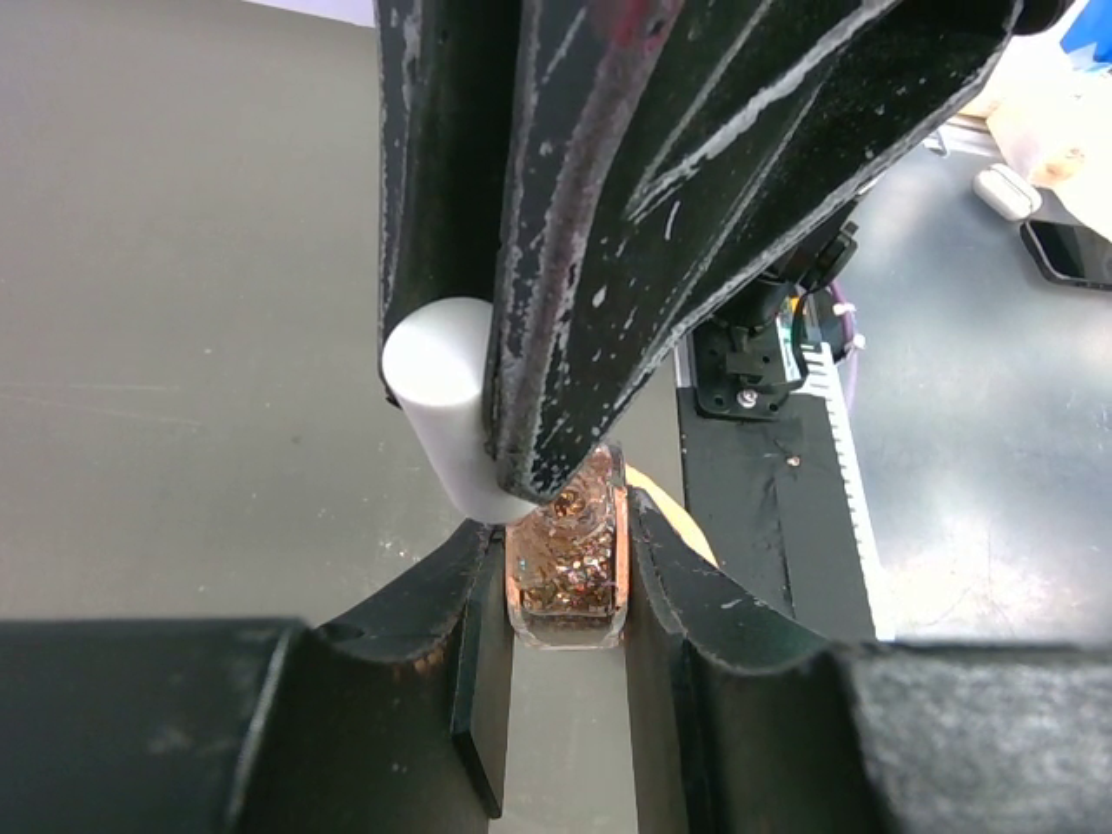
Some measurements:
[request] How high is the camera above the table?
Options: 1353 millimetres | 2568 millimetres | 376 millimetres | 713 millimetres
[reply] 376 millimetres
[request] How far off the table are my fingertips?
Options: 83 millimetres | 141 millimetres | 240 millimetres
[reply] 240 millimetres
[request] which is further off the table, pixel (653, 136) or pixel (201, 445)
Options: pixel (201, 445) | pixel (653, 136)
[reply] pixel (653, 136)
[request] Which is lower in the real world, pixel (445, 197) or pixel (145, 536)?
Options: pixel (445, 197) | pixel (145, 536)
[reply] pixel (145, 536)
